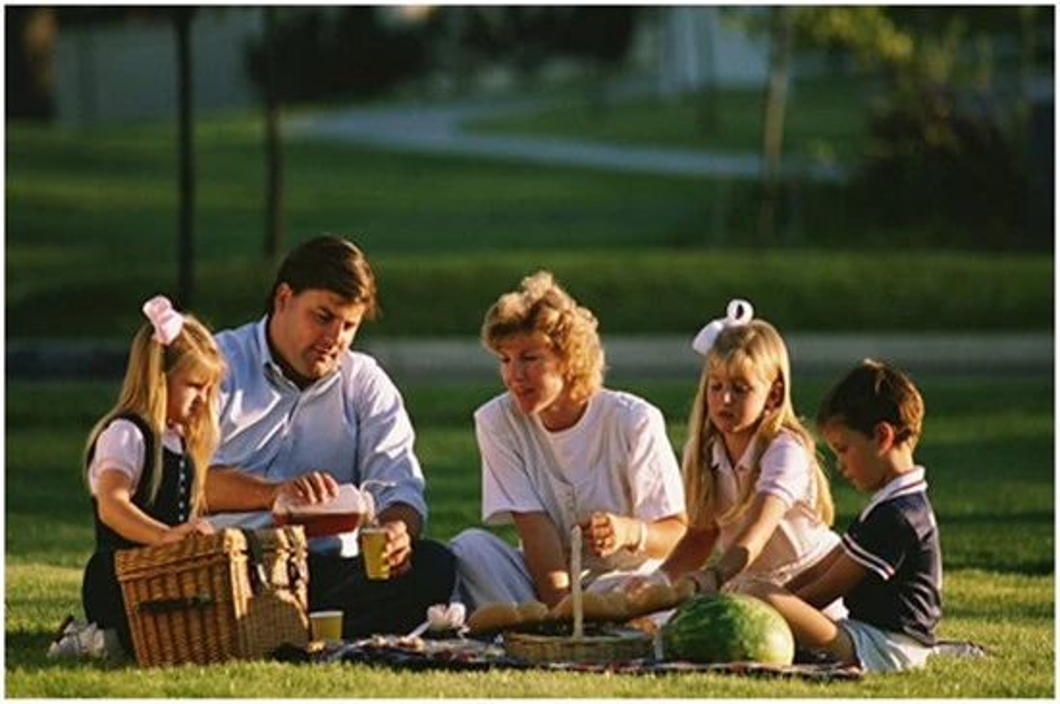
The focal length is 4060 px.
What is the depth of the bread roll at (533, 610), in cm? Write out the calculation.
Edge pixels: (516, 610), (550, 610)
Real span ~ 9.9 cm
Apparent span = 550 - 516 = 34 px
Distance from the camera = focal length * real span / apparent span = 4060 * 9.9 / 34 = 1182.2 cm
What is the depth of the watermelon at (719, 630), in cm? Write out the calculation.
Edge pixels: (660, 633), (793, 638)
Real span ~ 38.1 cm
Apparent span = sqrt((793 - 660)**2 + (638 - 633)**2) = 133 px
Distance from the camera = focal length * real span / apparent span = 4060 * 38.1 / 133 = 1163.1 cm
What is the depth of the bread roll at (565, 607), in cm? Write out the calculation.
Edge pixels: (551, 609), (582, 609)
Real span ~ 9.1 cm
Apparent span = 582 - 551 = 31 px
Distance from the camera = focal length * real span / apparent span = 4060 * 9.1 / 31 = 1191.8 cm
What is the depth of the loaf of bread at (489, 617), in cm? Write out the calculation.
Edge pixels: (467, 621), (519, 614)
Real span ~ 15.4 cm
Apparent span = sqrt((519 - 467)**2 + (621 - 614)**2) = 52 px
Distance from the camera = focal length * real span / apparent span = 4060 * 15.4 / 52 = 1202.4 cm
